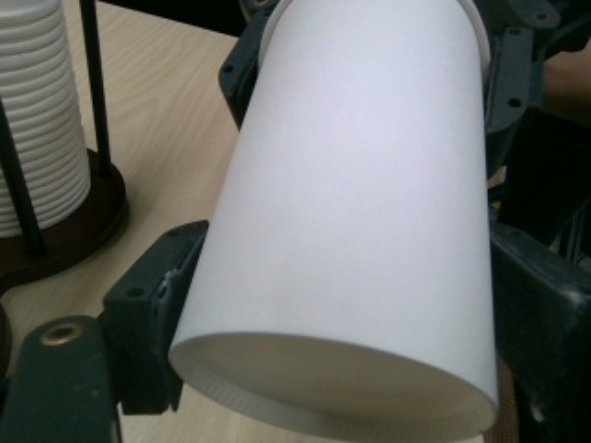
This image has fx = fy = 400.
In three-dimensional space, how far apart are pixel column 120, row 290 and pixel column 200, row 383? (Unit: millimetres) It comes to 23 millimetres.
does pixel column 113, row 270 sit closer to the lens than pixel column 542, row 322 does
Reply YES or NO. NO
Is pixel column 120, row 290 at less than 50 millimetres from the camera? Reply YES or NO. NO
